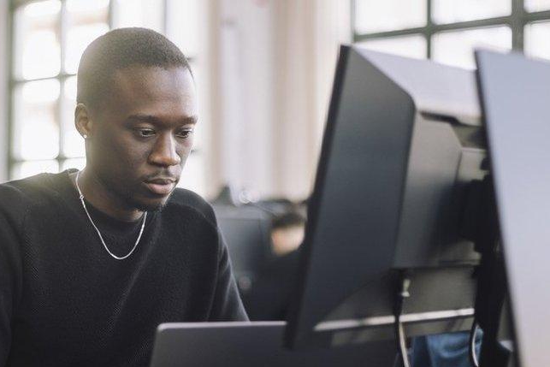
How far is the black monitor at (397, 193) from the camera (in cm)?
81.7
